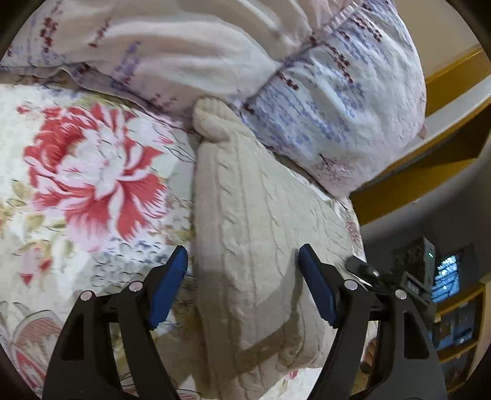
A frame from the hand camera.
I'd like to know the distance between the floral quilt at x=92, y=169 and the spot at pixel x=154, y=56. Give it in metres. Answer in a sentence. It's about 0.095 metres.
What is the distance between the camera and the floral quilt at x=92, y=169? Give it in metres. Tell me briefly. Around 0.092 metres.
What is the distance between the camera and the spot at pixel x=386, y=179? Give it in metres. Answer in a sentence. I'd estimate 1.302 metres.
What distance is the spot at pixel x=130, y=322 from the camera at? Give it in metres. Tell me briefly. Roughly 0.050 metres from the viewpoint.
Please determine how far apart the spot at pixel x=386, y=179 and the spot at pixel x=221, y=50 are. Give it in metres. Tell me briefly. About 1.731 metres apart.
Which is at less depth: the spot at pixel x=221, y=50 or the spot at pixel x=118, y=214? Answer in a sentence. That's the spot at pixel x=118, y=214.
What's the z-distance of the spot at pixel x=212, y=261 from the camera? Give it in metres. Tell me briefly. About 0.105 metres.
